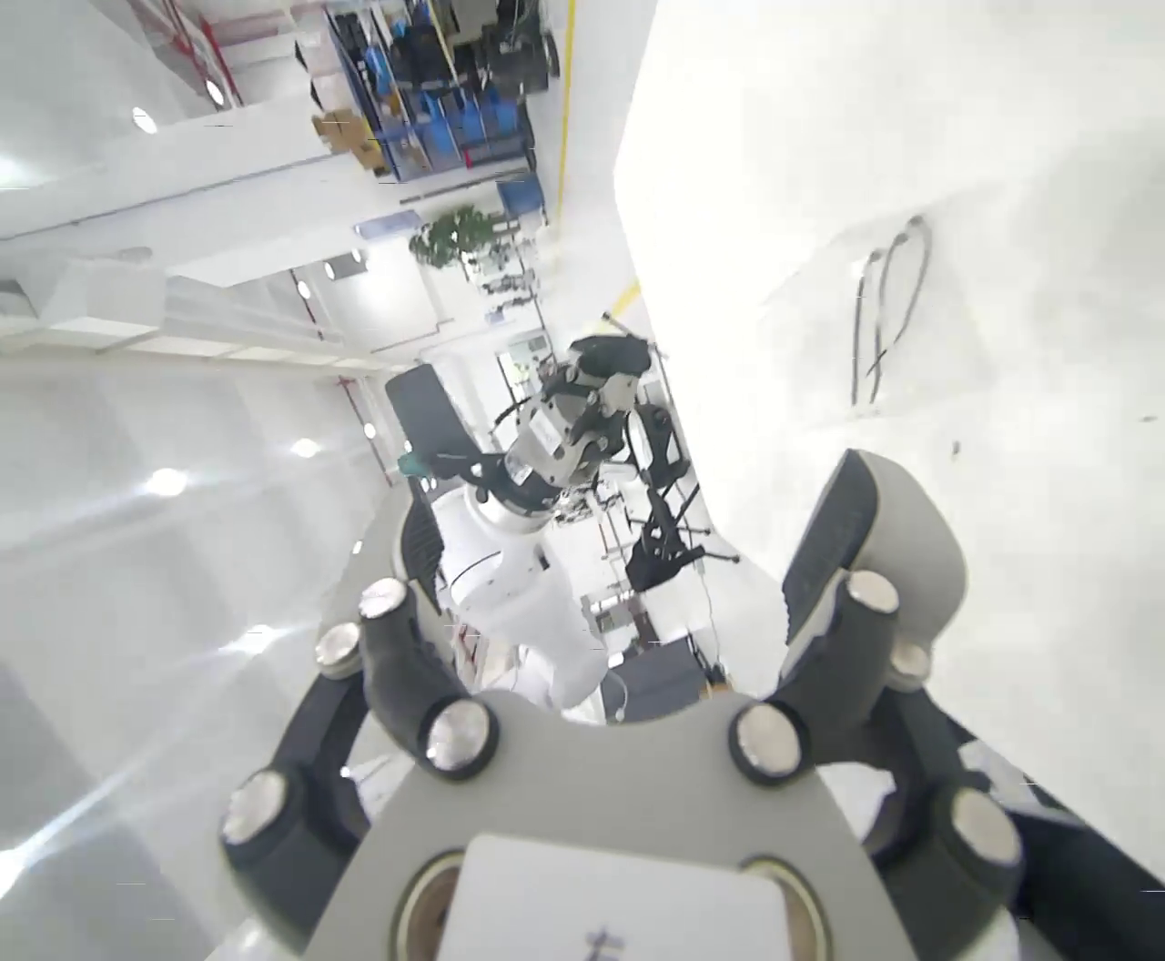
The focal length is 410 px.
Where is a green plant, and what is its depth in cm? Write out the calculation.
Position in the image: (455, 231)
Edges: (413, 255), (490, 217)
Size in pixels = sqrt((490 - 413)^2 + (255 - 217)^2) = 86 px
Real size ≈ 111.9 cm
Depth = focal length * real size / size in pixels = 410 * 111.9 / 86 = 533.5 cm
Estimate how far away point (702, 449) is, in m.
0.61
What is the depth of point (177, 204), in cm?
419.5
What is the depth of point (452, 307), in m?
6.14
